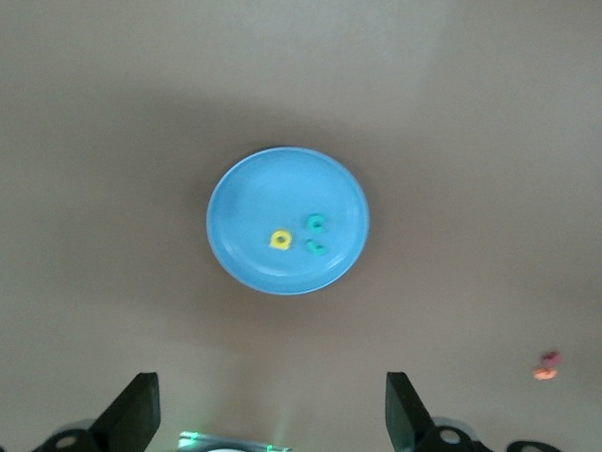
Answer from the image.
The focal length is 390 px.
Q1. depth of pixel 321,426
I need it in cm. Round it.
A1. ~67 cm

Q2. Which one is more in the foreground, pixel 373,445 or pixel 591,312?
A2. pixel 591,312

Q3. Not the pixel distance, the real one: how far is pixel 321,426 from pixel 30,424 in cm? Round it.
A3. ~49 cm

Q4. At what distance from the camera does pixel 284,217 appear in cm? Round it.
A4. ~50 cm

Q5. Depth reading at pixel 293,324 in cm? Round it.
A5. ~57 cm

